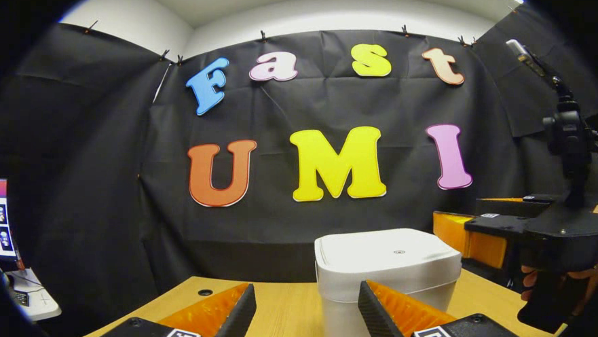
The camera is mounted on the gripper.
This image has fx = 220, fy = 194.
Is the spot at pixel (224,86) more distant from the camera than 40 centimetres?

Yes

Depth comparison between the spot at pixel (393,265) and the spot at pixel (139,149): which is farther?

The spot at pixel (139,149)

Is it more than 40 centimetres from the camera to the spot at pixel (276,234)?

Yes

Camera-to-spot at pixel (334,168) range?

73.5 centimetres

